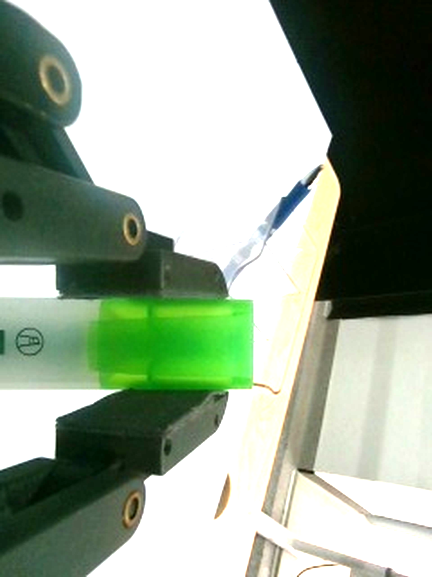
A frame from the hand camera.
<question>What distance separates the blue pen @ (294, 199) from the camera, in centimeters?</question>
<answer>27.0 cm</answer>
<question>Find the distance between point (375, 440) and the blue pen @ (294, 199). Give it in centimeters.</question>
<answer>156.7 cm</answer>
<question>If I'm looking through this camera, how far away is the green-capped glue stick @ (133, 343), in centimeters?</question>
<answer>9.2 cm</answer>
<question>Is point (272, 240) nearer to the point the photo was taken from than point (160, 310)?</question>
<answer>no</answer>
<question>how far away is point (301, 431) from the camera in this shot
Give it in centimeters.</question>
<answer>172.0 cm</answer>
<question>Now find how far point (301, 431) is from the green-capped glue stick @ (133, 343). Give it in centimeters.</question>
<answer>179.2 cm</answer>
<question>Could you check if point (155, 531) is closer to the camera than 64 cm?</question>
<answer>yes</answer>
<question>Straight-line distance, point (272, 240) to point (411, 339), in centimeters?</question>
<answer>167.6 cm</answer>
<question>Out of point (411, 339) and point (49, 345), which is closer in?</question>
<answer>point (49, 345)</answer>
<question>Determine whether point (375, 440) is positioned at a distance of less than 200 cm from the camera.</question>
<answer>yes</answer>
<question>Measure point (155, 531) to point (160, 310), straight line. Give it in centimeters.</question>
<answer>25.5 cm</answer>
